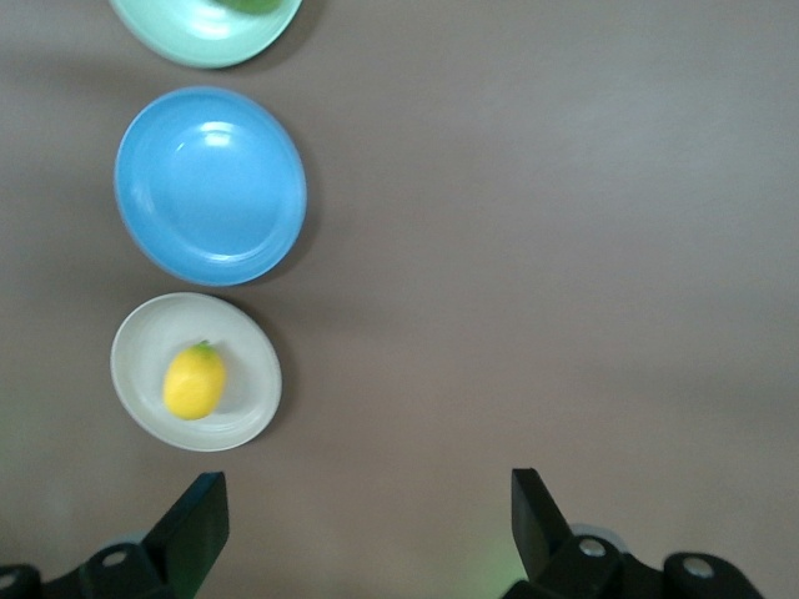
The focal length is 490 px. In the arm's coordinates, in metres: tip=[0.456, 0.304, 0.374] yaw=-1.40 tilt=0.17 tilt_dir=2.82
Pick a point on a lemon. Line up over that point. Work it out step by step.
Lemon: at (195, 377)
Going straight down, the gripper lands at: (417, 264)
Offset right in the picture ≈ -0.235 m
Offset up in the picture ≈ -0.112 m
Picture right, in the arm's axes = (cos(yaw), sin(yaw)) = (cos(-1.40), sin(-1.40)) = (0.170, -0.985)
Picture up, in the arm's axes = (-sin(yaw), cos(yaw)) = (0.985, 0.170)
Move = offset right · picture right + offset up · picture up = -0.235 · (0.170, -0.985) + (-0.112) · (0.985, 0.170) = (-0.150, 0.212) m
Goal = tip + move = (0.456, 0.304) + (-0.150, 0.212) = (0.306, 0.516) m
Length of the move = √((-0.150)² + 0.212²) = 0.260 m
Lined up before moving (within 0.02 m)? 0.260 ≥ 0.02, so no
